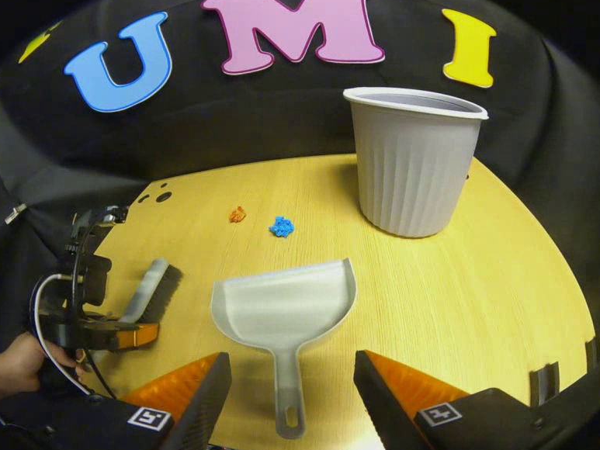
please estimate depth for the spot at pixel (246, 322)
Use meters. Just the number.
0.315
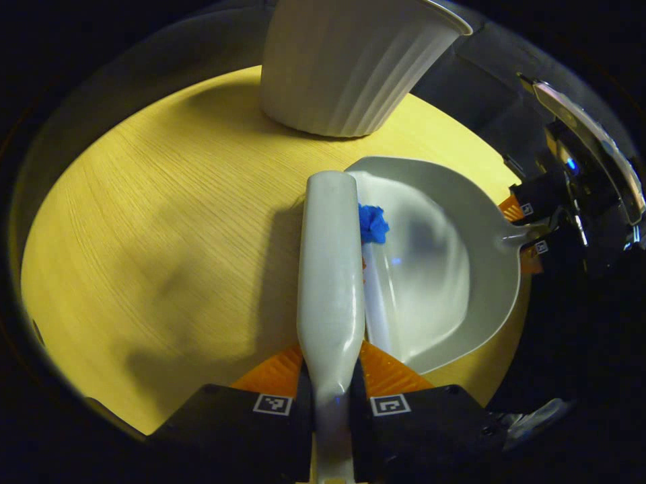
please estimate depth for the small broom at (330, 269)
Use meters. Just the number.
0.120
